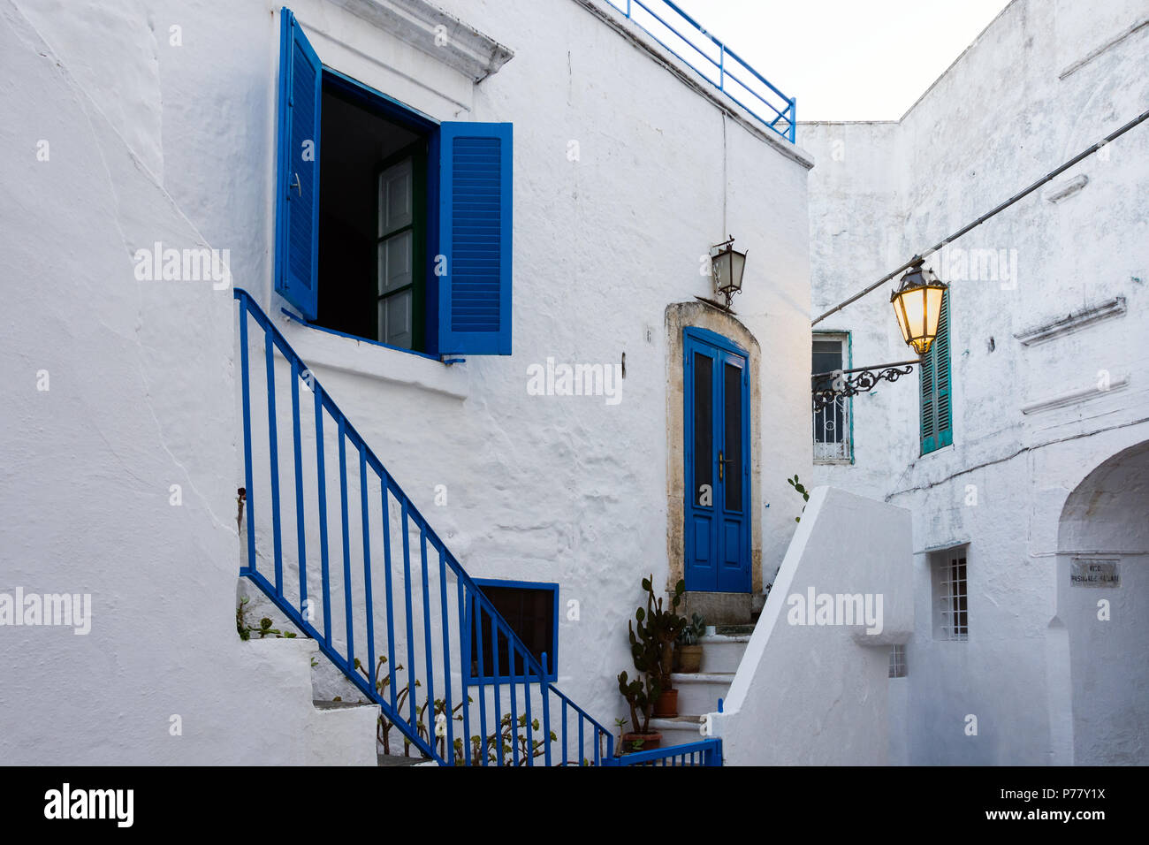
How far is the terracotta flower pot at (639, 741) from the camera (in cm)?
687.5
